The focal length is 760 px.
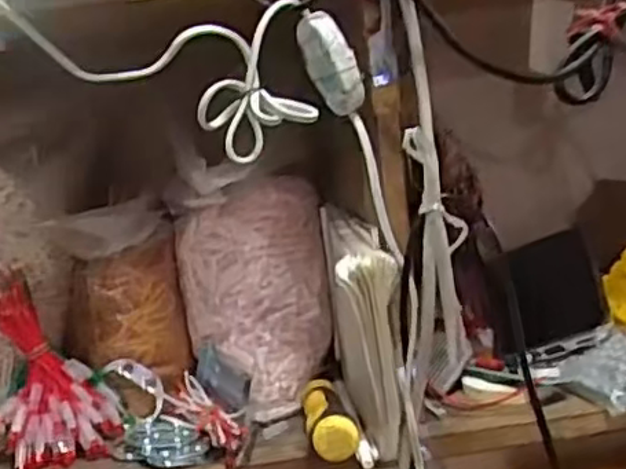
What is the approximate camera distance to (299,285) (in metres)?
0.549

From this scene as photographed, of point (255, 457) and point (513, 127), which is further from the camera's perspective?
point (513, 127)

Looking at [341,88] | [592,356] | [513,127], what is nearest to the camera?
[341,88]

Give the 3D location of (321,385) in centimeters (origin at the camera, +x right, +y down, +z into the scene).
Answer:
(0.5, 10.3, 52.0)

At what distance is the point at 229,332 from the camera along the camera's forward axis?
0.538m

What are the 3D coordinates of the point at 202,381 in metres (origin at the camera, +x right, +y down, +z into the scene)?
(-0.078, 0.105, 0.536)

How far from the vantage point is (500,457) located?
75.9 centimetres

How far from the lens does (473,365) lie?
1.803 ft

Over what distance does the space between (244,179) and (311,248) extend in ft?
0.265

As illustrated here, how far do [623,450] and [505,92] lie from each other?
372 mm

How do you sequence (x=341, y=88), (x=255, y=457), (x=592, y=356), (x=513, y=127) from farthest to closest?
(x=513, y=127) > (x=592, y=356) > (x=255, y=457) > (x=341, y=88)

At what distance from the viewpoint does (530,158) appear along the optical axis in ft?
2.348

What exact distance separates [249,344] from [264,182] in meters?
0.115

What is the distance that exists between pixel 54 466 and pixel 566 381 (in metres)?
0.342

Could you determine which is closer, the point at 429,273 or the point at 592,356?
the point at 429,273

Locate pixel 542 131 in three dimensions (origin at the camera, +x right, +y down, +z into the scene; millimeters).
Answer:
(203, -92, 718)

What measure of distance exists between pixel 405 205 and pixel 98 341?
0.768ft

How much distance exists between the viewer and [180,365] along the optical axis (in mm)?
543

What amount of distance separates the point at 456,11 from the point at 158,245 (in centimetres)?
37.5

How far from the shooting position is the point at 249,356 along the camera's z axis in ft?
1.748

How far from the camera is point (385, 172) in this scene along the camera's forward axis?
1.524 ft

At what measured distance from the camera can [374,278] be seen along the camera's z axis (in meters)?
0.433

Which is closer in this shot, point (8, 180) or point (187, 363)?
point (8, 180)
